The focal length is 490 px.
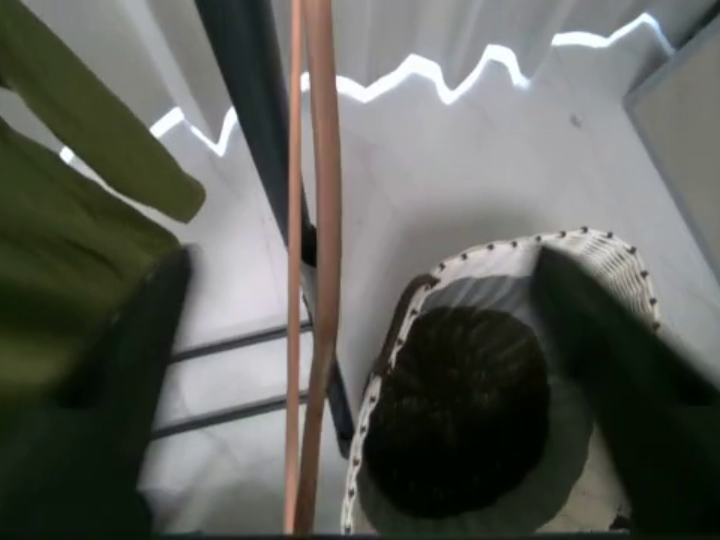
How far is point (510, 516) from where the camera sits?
72.4cm

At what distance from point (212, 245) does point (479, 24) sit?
29.46 inches

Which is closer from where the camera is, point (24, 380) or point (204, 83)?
point (24, 380)

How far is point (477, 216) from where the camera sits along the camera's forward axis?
112.6 centimetres

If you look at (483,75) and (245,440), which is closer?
(245,440)

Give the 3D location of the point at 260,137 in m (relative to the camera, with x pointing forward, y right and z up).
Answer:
(0.191, -0.040, 0.054)

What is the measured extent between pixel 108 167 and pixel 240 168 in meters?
0.715

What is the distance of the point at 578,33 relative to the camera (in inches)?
47.96

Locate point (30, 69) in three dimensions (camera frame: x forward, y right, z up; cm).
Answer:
(33.0, -23.9, 14.6)

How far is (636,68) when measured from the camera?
1259mm

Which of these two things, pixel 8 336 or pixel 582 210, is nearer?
pixel 8 336

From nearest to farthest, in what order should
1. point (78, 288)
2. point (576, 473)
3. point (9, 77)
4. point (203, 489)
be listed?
point (9, 77)
point (78, 288)
point (576, 473)
point (203, 489)

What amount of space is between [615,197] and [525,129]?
10.25 inches

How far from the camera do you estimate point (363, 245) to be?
1093mm

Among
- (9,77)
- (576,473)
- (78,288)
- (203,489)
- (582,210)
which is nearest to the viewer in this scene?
(9,77)

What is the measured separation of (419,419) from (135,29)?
92.1 centimetres

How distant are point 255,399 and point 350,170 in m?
0.564

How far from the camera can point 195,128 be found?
3.704ft

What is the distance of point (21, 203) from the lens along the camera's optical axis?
1.165ft

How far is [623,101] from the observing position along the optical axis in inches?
48.49

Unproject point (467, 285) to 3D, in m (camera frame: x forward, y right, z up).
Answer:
(0.772, 0.168, -0.024)

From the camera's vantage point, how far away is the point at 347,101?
1.197 m

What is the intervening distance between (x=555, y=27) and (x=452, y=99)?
265 mm
